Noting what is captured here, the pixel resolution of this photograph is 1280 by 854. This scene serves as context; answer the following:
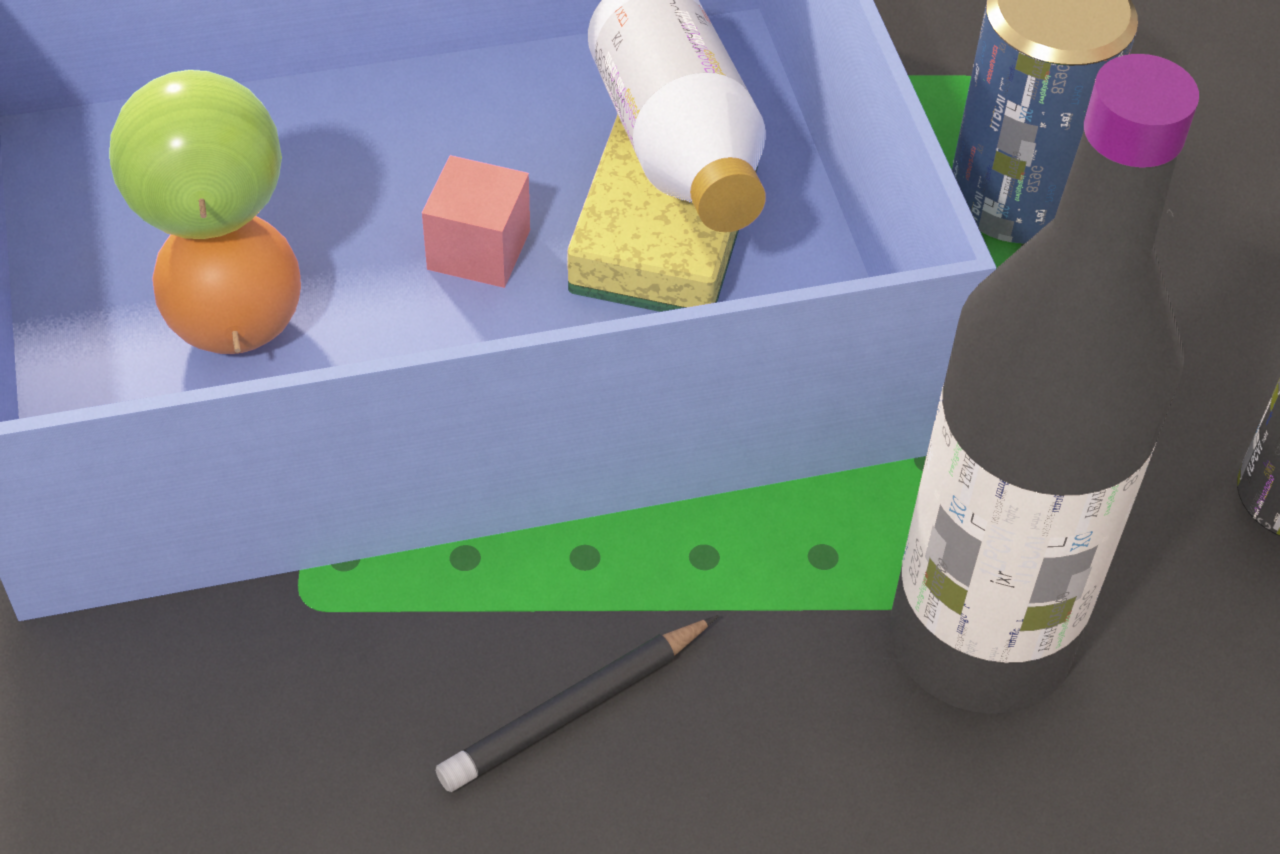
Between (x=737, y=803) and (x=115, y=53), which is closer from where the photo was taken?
(x=737, y=803)

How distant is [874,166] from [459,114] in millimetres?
221

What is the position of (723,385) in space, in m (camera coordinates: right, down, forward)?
(0.033, -0.017, 0.801)

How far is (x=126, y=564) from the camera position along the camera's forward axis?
0.802m

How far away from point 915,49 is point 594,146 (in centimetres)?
18.3

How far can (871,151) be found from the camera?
897mm

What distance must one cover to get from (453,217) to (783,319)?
0.634 feet

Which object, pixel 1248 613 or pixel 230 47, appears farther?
pixel 230 47

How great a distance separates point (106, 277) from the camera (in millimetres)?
924

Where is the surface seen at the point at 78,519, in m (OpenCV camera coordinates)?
(-0.216, 0.036, 0.771)

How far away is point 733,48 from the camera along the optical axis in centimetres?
102.8

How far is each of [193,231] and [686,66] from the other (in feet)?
0.741

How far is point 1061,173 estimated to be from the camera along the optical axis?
91.2 cm

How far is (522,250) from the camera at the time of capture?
0.940 metres

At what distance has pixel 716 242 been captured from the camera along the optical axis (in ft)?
2.974

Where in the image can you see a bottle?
(1049,415)

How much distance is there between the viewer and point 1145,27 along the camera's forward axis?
3.447ft
